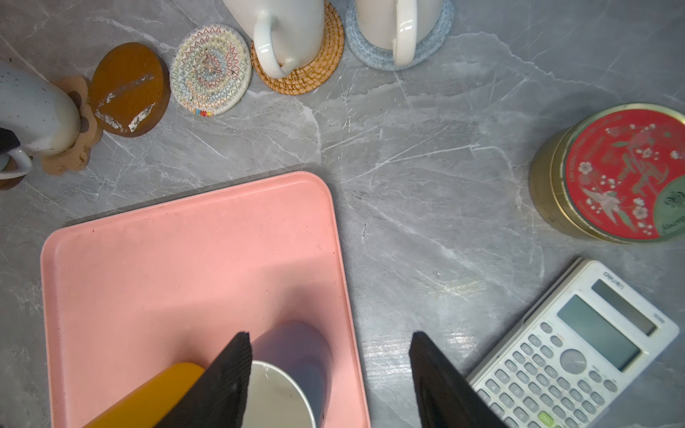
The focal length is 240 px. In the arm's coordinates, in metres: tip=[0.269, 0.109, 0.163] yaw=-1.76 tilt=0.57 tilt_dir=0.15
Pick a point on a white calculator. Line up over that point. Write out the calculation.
White calculator: pixel (593, 333)
Where the gripper would land: (363, 270)
Offset right in the image ≈ 0.187 m
Offset up in the image ≈ -0.040 m
Image right, in the arm's axes = (cos(yaw), sin(yaw)) = (cos(-1.76), sin(-1.76)) = (-0.188, -0.982)
Image up, in the arm's axes = (-sin(yaw), cos(yaw)) = (0.982, -0.188)
Move = offset right × image right + offset up × image up = 0.187 × (-0.188, -0.982) + (-0.040) × (0.982, -0.188) = (-0.074, -0.176) m
New position = tip + move = (0.269, 0.109) + (-0.074, -0.176) = (0.195, -0.067) m
Distance to move = √((-0.074)² + (-0.176)²) = 0.191 m
Lined up to begin with (within 0.02 m)? 0.191 ≥ 0.02, so no
